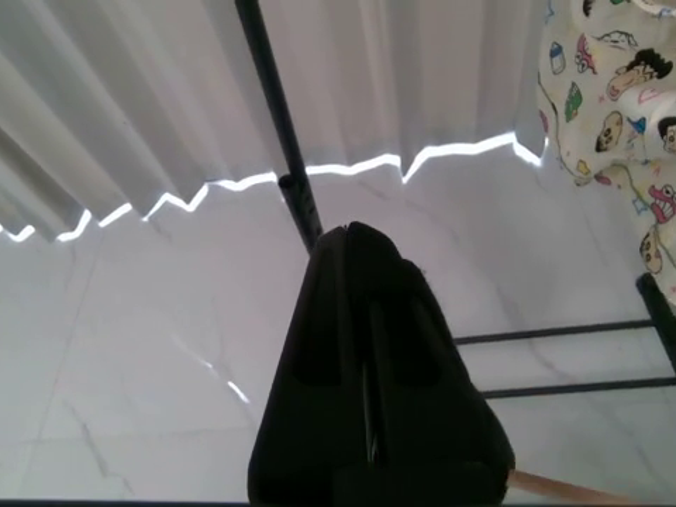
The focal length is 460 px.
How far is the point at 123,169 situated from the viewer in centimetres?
142.6

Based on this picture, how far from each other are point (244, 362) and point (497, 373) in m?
0.652

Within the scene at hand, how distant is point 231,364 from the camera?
124.5 cm

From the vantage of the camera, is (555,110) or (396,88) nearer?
(555,110)

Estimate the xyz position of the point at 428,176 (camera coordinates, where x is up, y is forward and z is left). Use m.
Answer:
(0.239, 1.453, -0.279)

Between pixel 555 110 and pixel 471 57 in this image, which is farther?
pixel 471 57

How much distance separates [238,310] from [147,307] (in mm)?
296

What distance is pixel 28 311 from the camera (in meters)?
1.412

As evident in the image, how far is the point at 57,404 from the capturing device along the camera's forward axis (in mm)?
1249

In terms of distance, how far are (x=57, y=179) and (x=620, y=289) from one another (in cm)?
166.0

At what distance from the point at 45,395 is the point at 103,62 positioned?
37.06 inches

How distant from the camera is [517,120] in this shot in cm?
143.3

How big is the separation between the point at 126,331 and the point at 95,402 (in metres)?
0.211

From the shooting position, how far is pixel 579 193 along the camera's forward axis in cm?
134.6

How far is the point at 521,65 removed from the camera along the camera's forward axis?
1.255 meters

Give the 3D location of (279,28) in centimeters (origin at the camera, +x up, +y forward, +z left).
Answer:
(54.5, 110.3, 14.3)

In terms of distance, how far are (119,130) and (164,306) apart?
537mm

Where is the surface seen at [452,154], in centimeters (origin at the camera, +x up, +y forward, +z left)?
(31.4, 147.8, -35.9)

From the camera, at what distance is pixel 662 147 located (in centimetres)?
47.7

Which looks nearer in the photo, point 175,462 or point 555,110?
point 555,110

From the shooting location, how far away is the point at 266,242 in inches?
55.81
